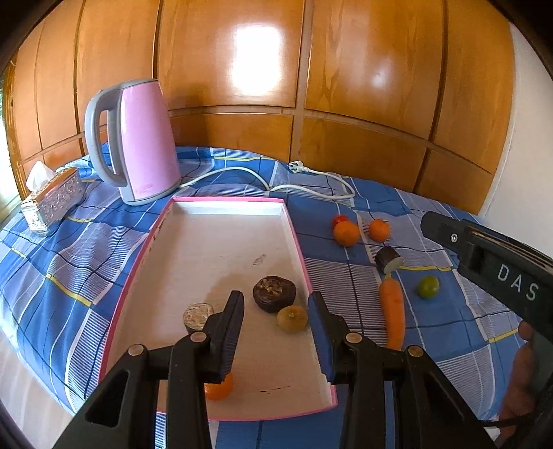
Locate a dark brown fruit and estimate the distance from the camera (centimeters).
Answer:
(274,294), 19.6 centimeters

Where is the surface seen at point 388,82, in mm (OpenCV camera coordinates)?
(273, -380, 349)

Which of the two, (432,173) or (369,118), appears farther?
(432,173)

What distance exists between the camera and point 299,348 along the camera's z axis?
175mm

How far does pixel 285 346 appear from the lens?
0.575 feet

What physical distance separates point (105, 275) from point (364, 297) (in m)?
0.330

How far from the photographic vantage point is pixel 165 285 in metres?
0.211

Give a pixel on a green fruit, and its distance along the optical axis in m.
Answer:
[428, 287], 0.219 m

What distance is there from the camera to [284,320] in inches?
6.99

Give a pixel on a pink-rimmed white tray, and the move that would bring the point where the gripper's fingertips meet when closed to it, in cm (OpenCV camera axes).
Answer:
[214,242], offset (-8.0, -3.3, 14.7)

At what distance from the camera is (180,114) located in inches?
17.27

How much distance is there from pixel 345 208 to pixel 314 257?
0.150m

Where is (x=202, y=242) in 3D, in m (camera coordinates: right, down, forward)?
(-0.097, 0.003, 0.273)

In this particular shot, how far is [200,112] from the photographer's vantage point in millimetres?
438

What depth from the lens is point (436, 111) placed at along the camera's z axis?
14.36 inches

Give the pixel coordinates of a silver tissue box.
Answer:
(52,201)

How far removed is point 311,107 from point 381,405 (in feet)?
1.724

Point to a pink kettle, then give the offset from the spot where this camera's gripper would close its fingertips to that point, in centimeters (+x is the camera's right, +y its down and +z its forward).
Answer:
(138, 138), offset (-23.1, -20.8, 14.5)

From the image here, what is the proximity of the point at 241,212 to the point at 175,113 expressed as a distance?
367mm

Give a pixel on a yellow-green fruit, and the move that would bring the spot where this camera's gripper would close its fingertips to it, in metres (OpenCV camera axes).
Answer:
[292, 318], offset (0.015, 0.034, 0.047)

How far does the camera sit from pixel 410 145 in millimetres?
443

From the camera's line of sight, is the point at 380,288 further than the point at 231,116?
No

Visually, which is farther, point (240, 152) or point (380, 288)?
point (240, 152)
